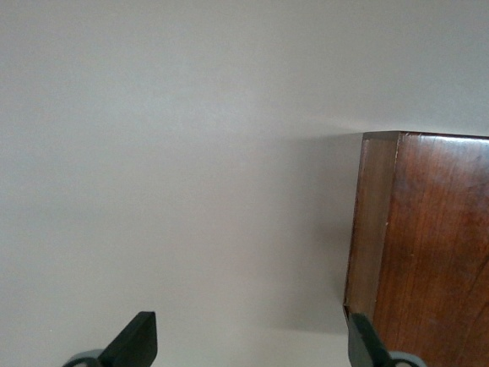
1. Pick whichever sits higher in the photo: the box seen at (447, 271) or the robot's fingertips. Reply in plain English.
In the photo, the box seen at (447, 271) appears higher than the robot's fingertips.
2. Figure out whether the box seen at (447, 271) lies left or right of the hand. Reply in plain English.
The box seen at (447, 271)? right.
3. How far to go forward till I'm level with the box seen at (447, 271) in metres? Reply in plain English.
Still 0.251 m.
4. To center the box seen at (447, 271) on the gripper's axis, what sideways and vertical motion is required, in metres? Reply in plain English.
You'd move 0.233 m to the right and 0.042 m down.
